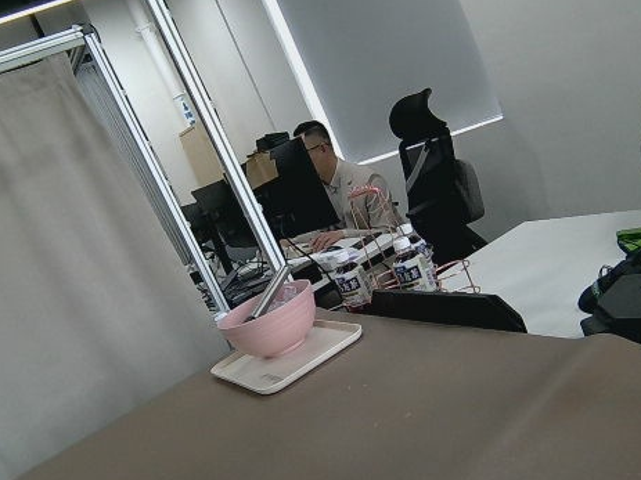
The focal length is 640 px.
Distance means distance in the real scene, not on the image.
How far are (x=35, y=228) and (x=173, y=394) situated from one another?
0.814m

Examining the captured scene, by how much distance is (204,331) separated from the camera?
201.9 cm

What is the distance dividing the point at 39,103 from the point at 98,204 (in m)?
0.324

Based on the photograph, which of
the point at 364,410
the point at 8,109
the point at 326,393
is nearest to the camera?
the point at 364,410

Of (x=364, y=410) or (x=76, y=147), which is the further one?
(x=76, y=147)

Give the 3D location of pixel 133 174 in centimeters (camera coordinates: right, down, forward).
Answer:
(-56.3, -19.5, 195.2)

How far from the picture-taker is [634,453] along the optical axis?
1.731ft

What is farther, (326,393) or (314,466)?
(326,393)

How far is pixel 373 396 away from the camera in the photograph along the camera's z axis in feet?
2.823

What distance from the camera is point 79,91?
6.262 ft

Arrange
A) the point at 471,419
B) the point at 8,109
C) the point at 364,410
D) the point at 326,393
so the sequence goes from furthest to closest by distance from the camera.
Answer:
1. the point at 8,109
2. the point at 326,393
3. the point at 364,410
4. the point at 471,419

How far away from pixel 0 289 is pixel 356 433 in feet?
4.421

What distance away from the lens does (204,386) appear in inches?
48.68

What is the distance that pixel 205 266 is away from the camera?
2.028 metres

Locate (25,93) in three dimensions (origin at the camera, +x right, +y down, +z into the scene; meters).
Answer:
(-0.833, -0.414, 1.843)

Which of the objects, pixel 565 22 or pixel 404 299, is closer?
pixel 404 299

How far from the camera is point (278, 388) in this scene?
40.79 inches

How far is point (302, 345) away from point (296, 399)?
0.231 meters

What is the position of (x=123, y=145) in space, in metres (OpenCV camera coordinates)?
(-0.610, -0.291, 2.013)

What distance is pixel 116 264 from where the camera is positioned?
1908mm

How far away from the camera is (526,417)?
0.651 metres

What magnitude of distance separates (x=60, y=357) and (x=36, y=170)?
532mm

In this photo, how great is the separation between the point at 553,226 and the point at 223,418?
0.996 m
